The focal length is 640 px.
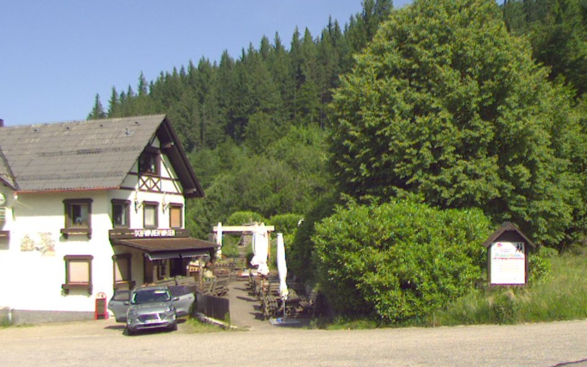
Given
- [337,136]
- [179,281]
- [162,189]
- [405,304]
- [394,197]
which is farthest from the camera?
[162,189]

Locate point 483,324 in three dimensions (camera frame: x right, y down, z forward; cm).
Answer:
(504, 358, 1647)

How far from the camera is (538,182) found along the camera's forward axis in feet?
77.3

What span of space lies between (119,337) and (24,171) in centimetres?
1258

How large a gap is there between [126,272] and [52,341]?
721 centimetres

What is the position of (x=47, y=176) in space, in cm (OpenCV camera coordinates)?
(-1172, -27, 3103)

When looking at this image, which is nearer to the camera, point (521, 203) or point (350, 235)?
point (350, 235)

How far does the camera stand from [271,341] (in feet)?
53.3

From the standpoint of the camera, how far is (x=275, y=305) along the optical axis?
2411cm

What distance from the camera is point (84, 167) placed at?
3091 centimetres

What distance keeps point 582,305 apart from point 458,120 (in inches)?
341

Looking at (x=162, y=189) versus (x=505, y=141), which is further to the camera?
(x=162, y=189)

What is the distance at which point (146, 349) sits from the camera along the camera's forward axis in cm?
1791

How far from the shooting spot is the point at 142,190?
3279 cm

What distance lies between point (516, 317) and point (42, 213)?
76.2 ft

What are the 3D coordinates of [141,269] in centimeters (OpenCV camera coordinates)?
(-766, 424, 3233)

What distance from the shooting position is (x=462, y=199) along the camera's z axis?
2190 cm

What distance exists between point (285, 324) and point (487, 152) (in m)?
11.5

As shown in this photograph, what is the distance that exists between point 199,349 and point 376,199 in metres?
9.68

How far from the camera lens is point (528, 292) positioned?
16816mm

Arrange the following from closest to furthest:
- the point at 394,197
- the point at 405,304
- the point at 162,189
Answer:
1. the point at 405,304
2. the point at 394,197
3. the point at 162,189

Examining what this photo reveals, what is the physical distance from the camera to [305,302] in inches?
977
